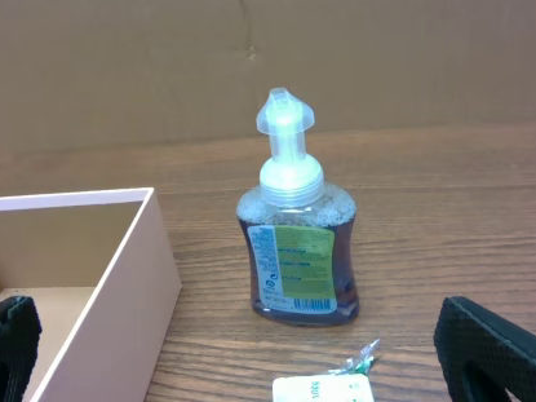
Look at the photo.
the box @ (x=70, y=248) forward distance from tips along the gripper's axis (centimeters): 23.6
required lateral move for the box @ (x=70, y=248): left
